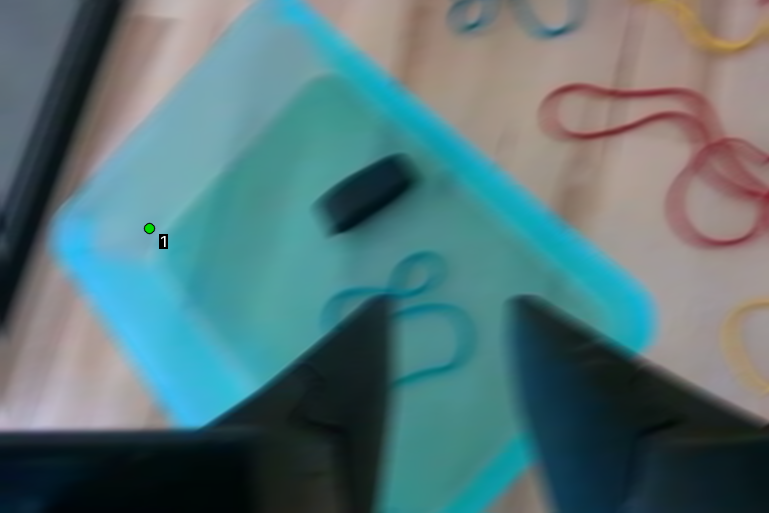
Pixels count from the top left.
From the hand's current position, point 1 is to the left.
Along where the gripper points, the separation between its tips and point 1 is 9 inches.
